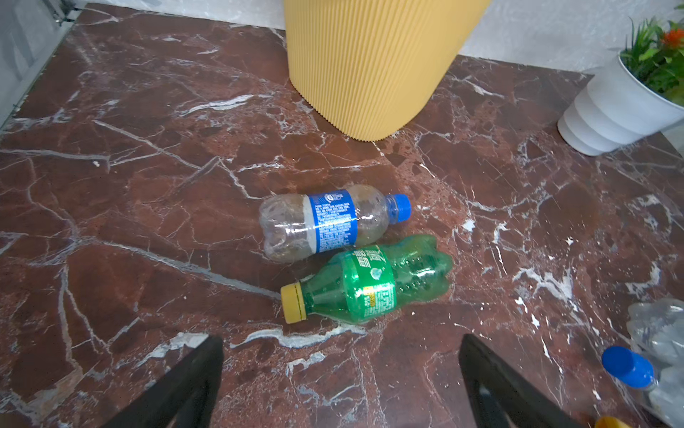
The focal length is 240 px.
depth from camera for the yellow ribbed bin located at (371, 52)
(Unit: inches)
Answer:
Approx. 9.4 inches
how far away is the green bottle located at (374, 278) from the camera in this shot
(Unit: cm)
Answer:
Approx. 20.2 centimeters
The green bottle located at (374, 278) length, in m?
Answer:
Approx. 0.157 meters
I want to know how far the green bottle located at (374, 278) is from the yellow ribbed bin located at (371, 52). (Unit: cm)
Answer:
Approx. 20.5 centimeters
